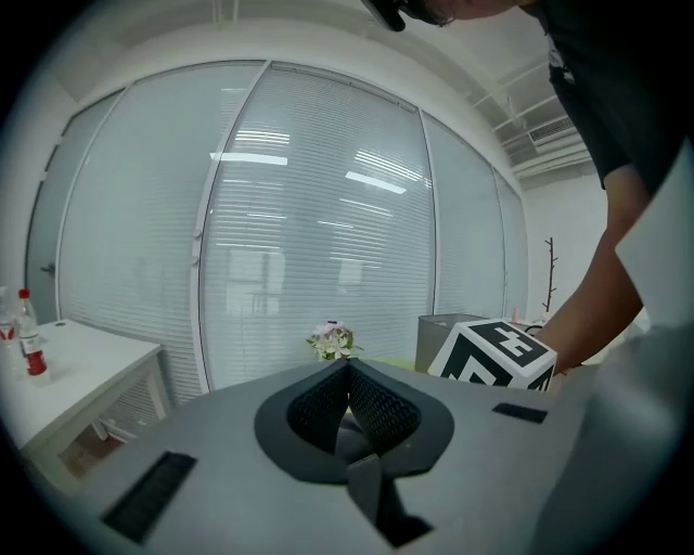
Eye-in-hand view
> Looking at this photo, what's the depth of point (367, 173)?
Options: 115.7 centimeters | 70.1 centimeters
70.1 centimeters
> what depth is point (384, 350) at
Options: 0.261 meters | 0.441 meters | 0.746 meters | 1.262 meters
0.746 meters
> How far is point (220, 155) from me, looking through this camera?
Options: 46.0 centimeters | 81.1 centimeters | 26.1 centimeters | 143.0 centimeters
46.0 centimeters
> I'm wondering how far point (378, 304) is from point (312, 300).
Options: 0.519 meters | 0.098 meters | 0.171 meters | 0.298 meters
0.298 meters
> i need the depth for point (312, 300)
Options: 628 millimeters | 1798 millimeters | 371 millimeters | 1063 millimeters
628 millimeters
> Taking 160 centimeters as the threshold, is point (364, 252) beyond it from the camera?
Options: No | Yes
No
